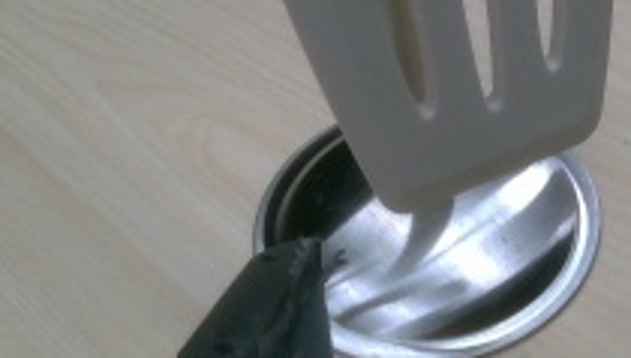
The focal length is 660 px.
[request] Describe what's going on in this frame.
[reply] A pale greyish slotted spatula extends in from the top, overlapping a round, shiny metal container. The container sits on a light wood-grain surface. A dark gripper finger pokes in from the bottom edge.
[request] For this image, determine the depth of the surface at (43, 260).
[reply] Approximately 31.1cm.
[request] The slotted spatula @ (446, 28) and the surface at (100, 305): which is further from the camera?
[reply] The surface at (100, 305).
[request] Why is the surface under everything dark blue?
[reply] It isn't, it's light wood-grain.
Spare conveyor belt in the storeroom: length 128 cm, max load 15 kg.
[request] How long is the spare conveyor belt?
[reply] 128 cm
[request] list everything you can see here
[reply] A slotted spatula, a round metal container, a dark gripper finger and a light wood-grain surface.
